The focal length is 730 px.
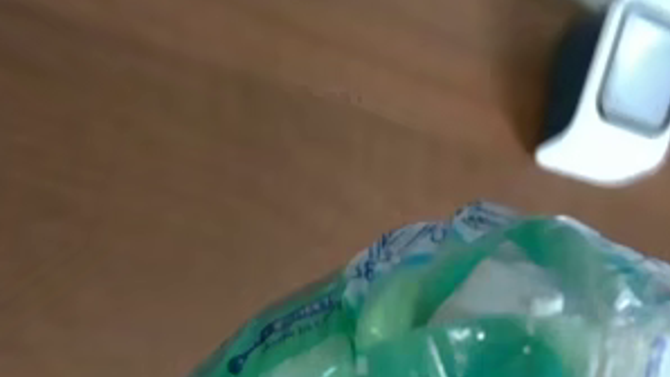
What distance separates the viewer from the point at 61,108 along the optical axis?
17.12 inches

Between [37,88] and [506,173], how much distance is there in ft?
1.046

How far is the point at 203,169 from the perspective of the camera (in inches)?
18.11

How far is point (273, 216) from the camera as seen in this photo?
47.2 cm

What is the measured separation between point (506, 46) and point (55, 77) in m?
0.317

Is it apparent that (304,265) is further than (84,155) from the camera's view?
Yes

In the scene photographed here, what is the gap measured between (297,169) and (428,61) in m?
0.130

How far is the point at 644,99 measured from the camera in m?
0.508

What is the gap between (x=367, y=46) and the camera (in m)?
0.512

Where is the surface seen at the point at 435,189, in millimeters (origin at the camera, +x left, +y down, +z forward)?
(-72, 1, 518)

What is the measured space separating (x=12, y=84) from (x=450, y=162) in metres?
0.281

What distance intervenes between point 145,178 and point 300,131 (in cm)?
10.2

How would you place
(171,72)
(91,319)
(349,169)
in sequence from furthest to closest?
(349,169), (171,72), (91,319)

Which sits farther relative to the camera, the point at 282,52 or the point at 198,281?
the point at 282,52

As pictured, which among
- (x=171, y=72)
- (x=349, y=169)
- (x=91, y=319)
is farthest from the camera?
(x=349, y=169)

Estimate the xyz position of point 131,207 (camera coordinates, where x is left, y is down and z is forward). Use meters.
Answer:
(0.117, 0.012, 0.442)

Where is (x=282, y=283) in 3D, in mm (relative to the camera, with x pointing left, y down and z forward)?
(32, 61, 469)

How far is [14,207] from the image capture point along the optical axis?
1.375 ft

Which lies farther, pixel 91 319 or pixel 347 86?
pixel 347 86

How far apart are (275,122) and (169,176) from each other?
7.5cm

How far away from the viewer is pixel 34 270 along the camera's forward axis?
1.374 ft

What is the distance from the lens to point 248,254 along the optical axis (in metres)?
0.463

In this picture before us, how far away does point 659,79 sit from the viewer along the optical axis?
0.508 meters
